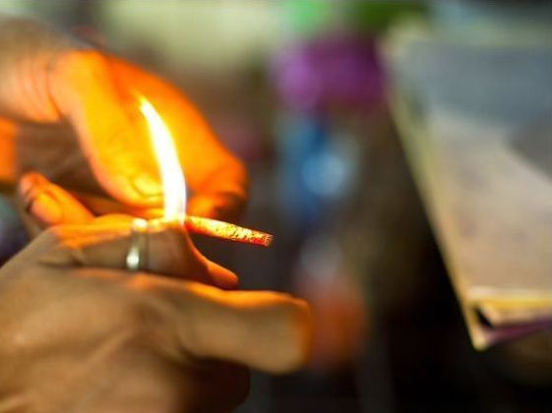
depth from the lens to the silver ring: 39.8 centimetres.
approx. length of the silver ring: 1.9 centimetres.
